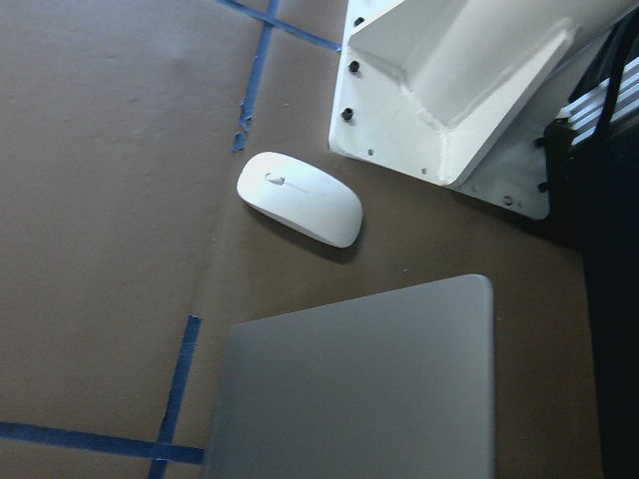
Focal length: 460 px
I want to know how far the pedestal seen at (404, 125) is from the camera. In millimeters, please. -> Close to 472 mm.
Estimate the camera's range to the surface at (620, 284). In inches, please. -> The depth is 18.8 in.
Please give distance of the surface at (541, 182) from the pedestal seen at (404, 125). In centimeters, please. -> Just about 18.0 cm.
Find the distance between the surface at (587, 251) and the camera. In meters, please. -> 0.514 m, roughly.
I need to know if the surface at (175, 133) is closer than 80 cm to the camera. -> Yes
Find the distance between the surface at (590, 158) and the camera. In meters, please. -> 0.537 m.
